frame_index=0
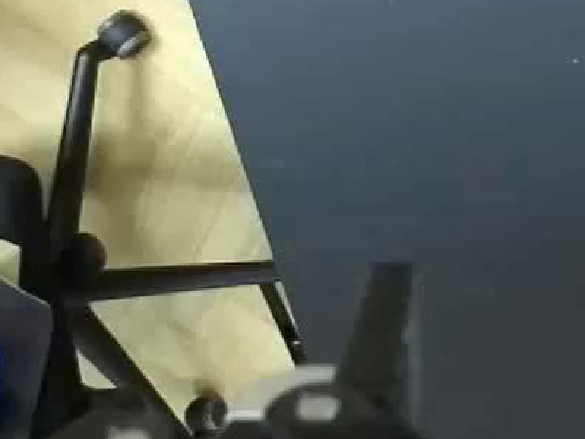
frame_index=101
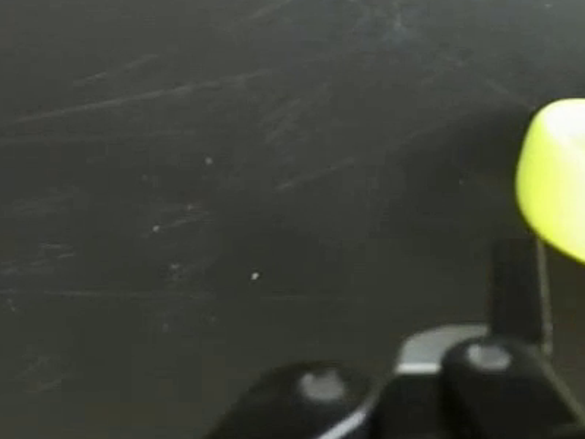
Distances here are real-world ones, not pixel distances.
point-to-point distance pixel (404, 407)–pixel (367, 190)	5.0 inches
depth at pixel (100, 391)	10.7 inches
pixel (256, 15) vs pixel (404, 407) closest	pixel (404, 407)
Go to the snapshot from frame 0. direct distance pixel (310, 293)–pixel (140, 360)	54.4 inches
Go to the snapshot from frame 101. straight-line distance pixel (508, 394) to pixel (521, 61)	5.2 inches
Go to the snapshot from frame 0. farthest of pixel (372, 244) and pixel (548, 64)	pixel (372, 244)
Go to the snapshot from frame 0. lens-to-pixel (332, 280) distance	24.0 inches
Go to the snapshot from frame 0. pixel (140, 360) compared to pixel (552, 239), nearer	pixel (552, 239)
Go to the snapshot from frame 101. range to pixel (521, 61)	9.2 inches
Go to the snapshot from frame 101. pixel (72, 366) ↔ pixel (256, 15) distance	3.7 inches
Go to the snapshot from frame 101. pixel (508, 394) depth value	4.6 inches
